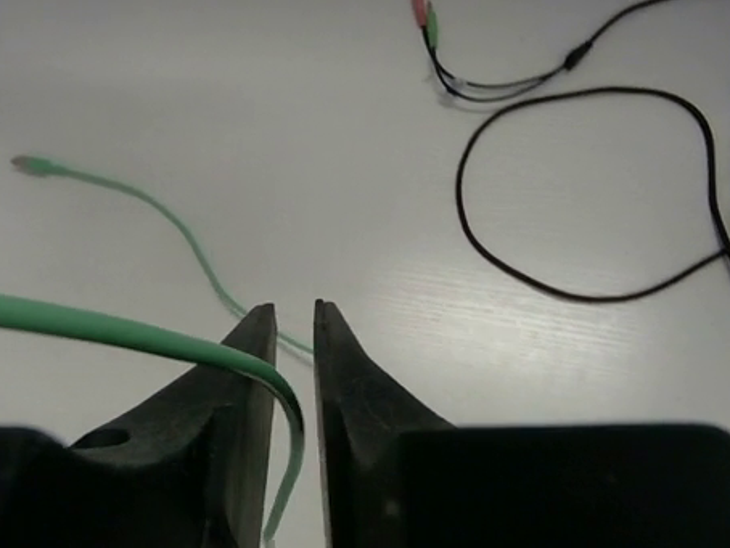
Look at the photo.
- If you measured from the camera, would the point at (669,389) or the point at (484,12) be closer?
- The point at (669,389)
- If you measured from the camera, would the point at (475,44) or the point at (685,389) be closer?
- The point at (685,389)
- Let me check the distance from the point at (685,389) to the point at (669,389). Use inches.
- Roughly 0.4 inches
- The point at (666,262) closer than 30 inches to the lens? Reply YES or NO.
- YES
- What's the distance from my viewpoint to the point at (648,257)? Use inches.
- Roughly 17.5 inches
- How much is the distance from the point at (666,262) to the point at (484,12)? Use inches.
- Roughly 9.4 inches
